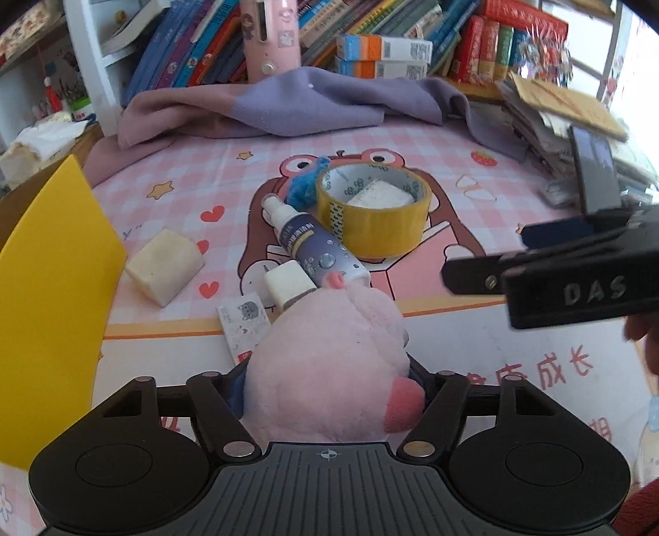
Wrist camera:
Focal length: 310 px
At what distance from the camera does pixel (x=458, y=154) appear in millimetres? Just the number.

349

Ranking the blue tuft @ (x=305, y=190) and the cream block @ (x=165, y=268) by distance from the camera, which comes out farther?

blue tuft

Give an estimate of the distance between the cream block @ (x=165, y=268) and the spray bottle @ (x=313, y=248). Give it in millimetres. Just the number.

113

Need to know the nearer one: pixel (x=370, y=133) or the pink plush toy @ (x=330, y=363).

pink plush toy @ (x=330, y=363)

